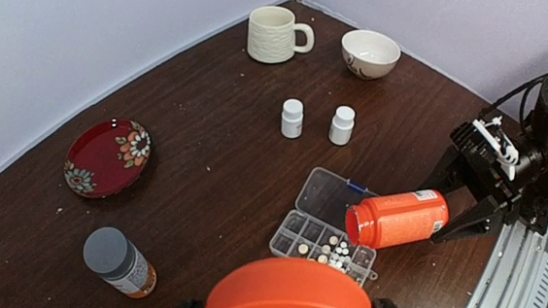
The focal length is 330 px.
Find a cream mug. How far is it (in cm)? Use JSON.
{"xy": [272, 26], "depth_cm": 64.5}
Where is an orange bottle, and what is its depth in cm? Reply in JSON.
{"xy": [400, 219], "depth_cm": 30.1}
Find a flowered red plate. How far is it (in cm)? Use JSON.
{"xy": [109, 157], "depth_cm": 48.1}
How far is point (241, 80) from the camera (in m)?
0.617
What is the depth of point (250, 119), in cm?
55.3
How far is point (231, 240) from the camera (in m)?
0.417
